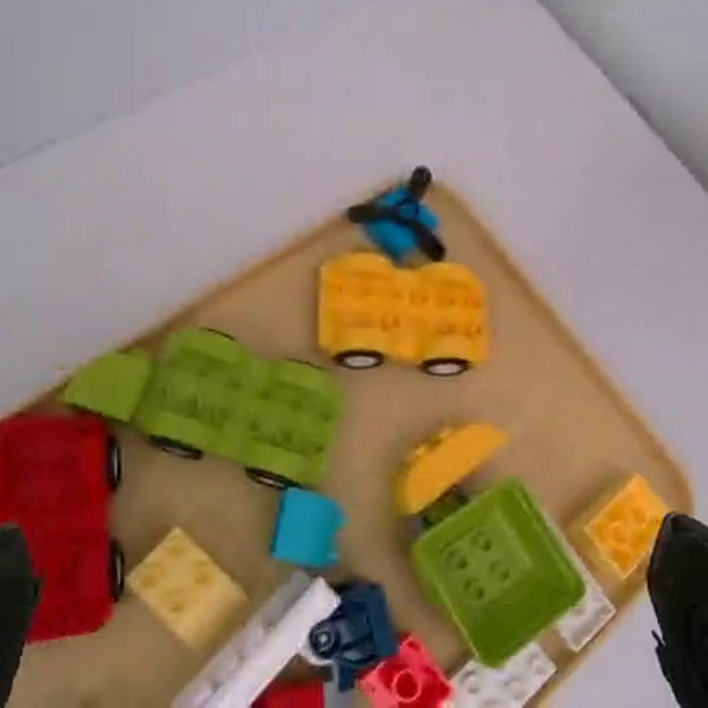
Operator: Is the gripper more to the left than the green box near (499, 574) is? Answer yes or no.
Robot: yes
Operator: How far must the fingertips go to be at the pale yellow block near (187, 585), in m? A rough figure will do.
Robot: 0.22 m
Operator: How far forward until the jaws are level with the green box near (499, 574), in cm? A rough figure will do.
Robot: 16 cm
